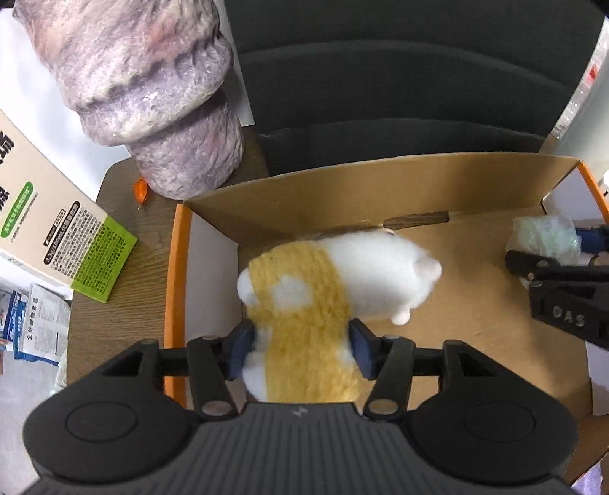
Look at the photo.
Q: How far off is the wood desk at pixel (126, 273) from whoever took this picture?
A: Relative to the camera, the wood desk at pixel (126, 273) sits at a depth of 22.6 centimetres.
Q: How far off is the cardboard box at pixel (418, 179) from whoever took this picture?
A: Relative to the camera, the cardboard box at pixel (418, 179) sits at a depth of 16.7 centimetres.
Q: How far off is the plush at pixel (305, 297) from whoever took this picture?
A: Relative to the camera, the plush at pixel (305, 297) sits at a depth of 13.6 centimetres.
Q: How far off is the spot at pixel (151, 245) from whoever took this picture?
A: Relative to the camera, the spot at pixel (151, 245) sits at a depth of 23.4 centimetres.
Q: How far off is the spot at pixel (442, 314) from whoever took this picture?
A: Relative to the camera, the spot at pixel (442, 314) sits at a depth of 18.0 centimetres.
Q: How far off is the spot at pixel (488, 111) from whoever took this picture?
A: Relative to the camera, the spot at pixel (488, 111) sits at a depth of 15.9 centimetres.
